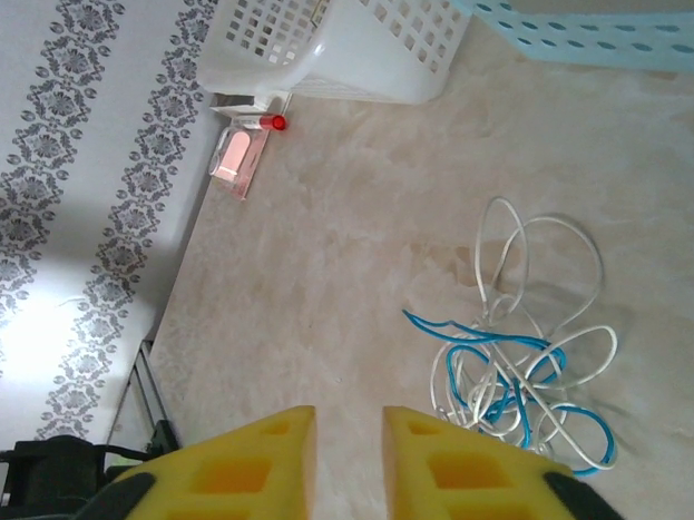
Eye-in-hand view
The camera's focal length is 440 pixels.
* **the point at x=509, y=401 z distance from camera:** 185 millimeters
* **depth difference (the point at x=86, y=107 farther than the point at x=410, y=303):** 340 millimeters
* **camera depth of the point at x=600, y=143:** 192 millimeters
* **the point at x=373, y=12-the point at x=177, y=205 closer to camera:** the point at x=373, y=12
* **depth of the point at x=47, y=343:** 637 millimeters
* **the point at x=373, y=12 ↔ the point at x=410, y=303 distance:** 156 millimeters
